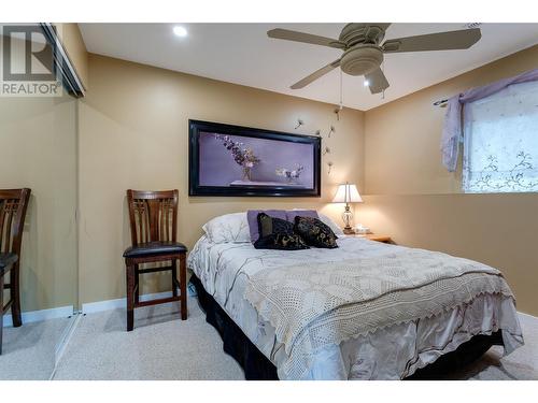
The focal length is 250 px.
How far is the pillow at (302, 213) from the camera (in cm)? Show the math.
Opposite edges: (286, 216), (317, 212)
Real span: about 35.1 cm
Span in pixels = sqrt((317 - 286)^2 + (216 - 212)^2) = 31 px
Depth = focal length * real span / span in pixels = 250 * 35.1 / 31 = 283.1 cm
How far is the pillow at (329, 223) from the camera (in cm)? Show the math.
Opposite edges: (319, 213), (342, 235)
Real span: about 37.7 cm
Span in pixels = sqrt((342 - 319)^2 + (235 - 213)^2) = 32 px
Depth = focal length * real span / span in pixels = 250 * 37.7 / 32 = 294.5 cm
